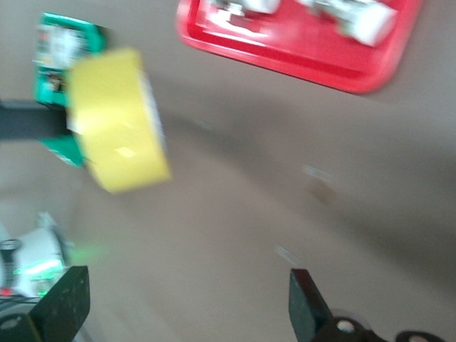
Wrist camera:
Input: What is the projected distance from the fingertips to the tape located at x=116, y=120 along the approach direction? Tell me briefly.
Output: Looks like 8.6 cm.
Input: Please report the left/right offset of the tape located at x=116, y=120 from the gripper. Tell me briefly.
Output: My estimate is 5.8 cm to the left.
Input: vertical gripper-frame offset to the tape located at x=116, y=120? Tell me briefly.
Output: 7.3 cm up.
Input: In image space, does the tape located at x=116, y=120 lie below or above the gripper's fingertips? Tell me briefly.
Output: In the picture, the tape located at x=116, y=120 is above the gripper's fingertips.
